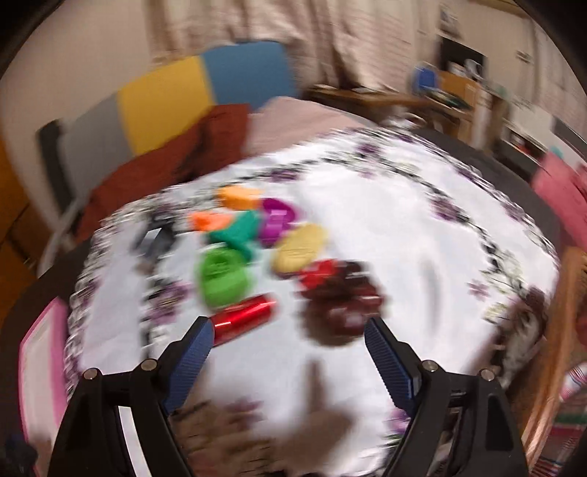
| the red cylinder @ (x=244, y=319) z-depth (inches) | 7.2 |
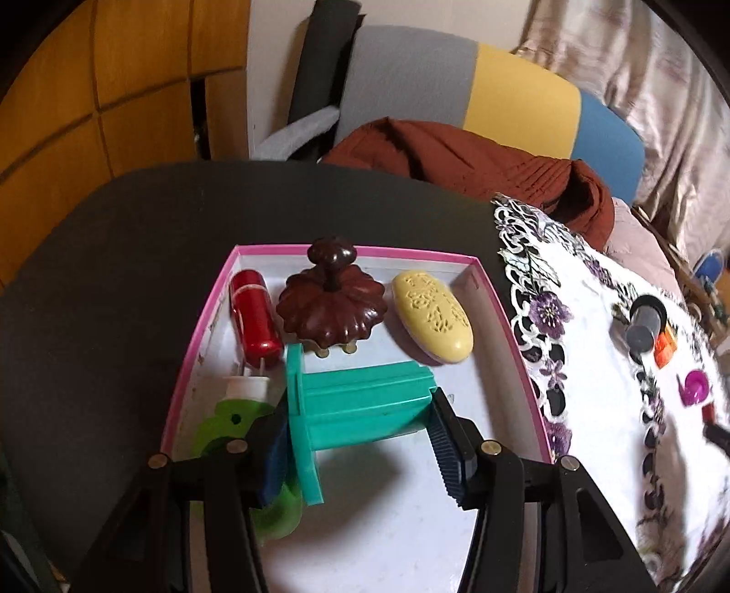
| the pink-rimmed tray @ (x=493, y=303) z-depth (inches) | 7.1 |
